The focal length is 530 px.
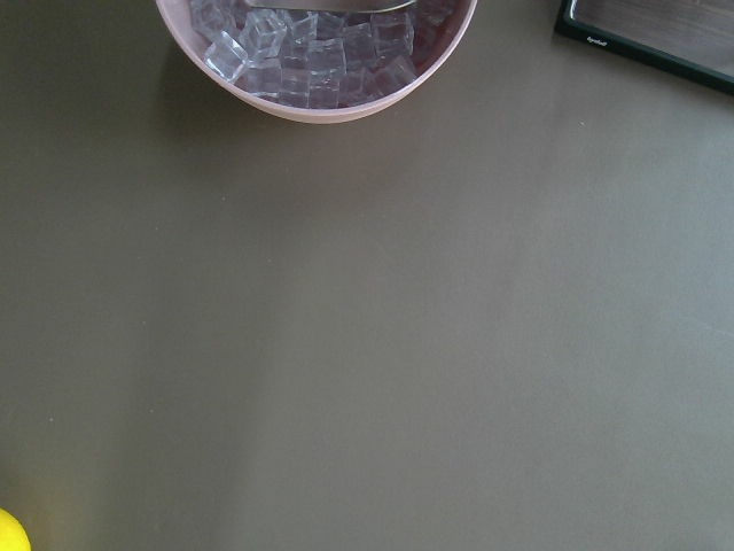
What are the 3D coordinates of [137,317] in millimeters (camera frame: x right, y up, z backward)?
(-168, -32, -385)

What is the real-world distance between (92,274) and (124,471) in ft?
0.469

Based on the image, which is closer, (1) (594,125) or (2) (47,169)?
(2) (47,169)

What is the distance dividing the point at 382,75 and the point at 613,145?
199mm

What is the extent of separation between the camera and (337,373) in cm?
39.3

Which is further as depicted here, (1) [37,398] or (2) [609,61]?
(2) [609,61]

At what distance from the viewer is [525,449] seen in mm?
399

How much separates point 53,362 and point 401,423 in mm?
256

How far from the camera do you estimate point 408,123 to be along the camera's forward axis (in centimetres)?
40.6

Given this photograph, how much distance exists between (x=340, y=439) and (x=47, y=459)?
20.8 cm

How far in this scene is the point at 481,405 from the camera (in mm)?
398

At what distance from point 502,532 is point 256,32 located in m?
0.391

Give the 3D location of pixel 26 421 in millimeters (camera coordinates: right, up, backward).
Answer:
(-243, -105, -376)

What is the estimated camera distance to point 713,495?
407 mm

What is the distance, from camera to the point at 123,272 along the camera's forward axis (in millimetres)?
386

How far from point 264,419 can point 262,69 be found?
24.3 centimetres

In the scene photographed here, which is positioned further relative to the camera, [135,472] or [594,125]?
[594,125]

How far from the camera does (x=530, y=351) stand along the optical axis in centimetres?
40.3

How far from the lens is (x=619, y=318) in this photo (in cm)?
40.9

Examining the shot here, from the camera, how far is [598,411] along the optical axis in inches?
15.92

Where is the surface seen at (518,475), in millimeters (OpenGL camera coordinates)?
(113, -151, -398)
